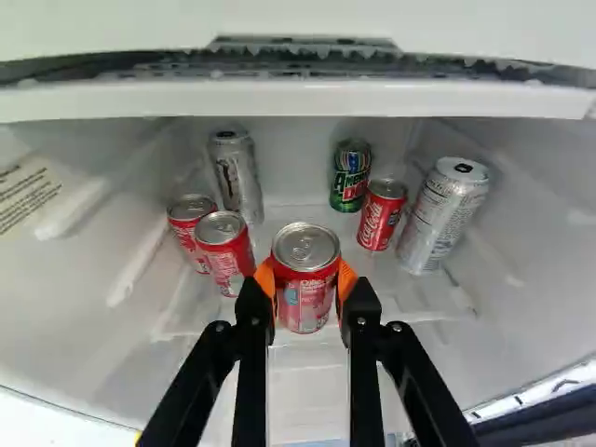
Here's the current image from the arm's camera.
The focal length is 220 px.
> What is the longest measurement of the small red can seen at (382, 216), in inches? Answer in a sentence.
In the real world, the longest dimension of the small red can seen at (382, 216) is about 4.7 inches.
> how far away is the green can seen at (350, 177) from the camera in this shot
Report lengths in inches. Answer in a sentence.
The z-distance from the camera to the green can seen at (350, 177) is 15.3 inches.
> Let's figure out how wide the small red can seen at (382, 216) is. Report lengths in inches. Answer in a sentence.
To fit around the small red can seen at (382, 216), the fingers should spread 2.2 inches.
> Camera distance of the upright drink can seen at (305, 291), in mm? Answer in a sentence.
The upright drink can seen at (305, 291) has a depth from the camera of 188 millimeters.
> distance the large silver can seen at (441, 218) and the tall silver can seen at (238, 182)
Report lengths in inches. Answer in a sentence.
The estimated distance from the tall silver can seen at (238, 182) to the large silver can seen at (441, 218) is 10.7 inches.
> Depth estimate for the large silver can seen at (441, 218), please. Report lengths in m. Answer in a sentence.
The large silver can seen at (441, 218) sits 0.262 meters from the camera.
